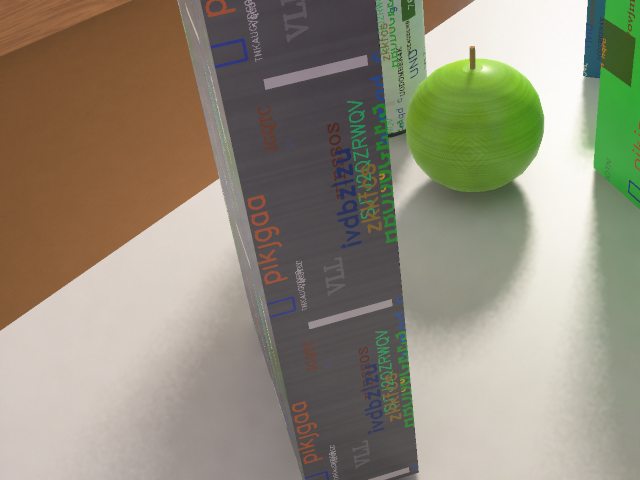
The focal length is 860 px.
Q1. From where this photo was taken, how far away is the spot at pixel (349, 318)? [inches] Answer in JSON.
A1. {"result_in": 9.4}

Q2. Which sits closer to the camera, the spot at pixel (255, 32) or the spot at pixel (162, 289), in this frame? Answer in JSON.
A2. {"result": "spot at pixel (255, 32)"}

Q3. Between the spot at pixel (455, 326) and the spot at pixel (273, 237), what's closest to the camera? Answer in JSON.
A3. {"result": "spot at pixel (273, 237)"}

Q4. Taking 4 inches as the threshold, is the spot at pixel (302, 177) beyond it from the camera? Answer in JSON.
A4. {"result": true}

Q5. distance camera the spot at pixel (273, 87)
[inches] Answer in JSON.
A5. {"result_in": 7.6}

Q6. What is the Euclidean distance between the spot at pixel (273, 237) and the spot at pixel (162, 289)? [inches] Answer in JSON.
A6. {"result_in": 7.0}

